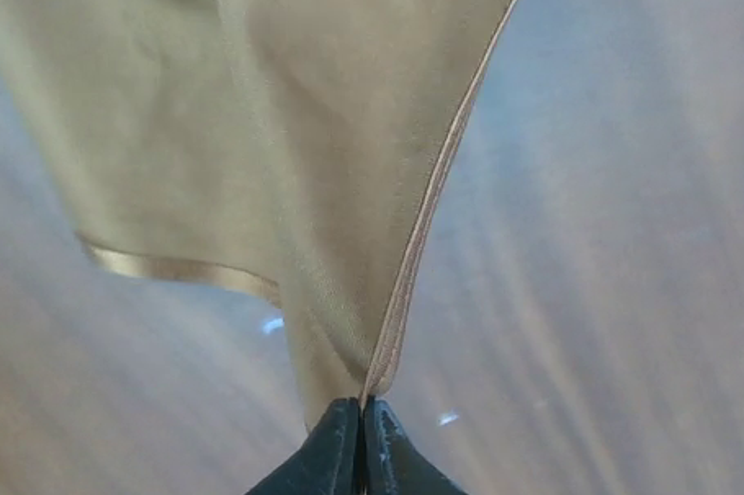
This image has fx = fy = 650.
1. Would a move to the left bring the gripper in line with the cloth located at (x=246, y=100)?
yes
